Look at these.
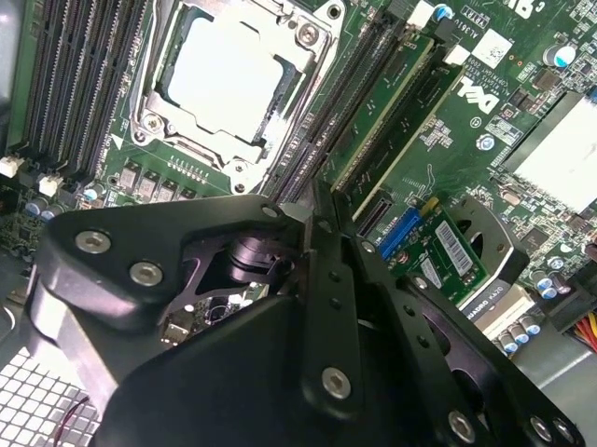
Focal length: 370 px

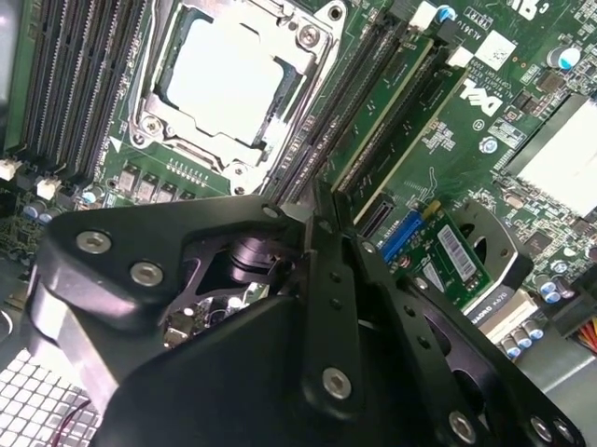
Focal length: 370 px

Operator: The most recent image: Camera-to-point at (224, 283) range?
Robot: ~114 mm
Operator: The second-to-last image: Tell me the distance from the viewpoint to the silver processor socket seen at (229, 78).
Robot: ~163 mm
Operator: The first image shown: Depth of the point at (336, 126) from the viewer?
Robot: ~176 mm
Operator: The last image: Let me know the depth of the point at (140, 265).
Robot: ~74 mm
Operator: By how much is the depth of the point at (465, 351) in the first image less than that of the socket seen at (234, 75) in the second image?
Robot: 57 mm
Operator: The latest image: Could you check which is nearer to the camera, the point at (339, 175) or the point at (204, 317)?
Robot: the point at (339, 175)
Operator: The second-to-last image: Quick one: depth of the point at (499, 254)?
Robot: ~134 mm
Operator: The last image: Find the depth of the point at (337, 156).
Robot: ~181 mm
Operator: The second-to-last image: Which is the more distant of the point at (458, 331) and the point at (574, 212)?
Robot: the point at (574, 212)
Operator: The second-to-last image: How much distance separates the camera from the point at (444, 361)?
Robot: ~83 mm
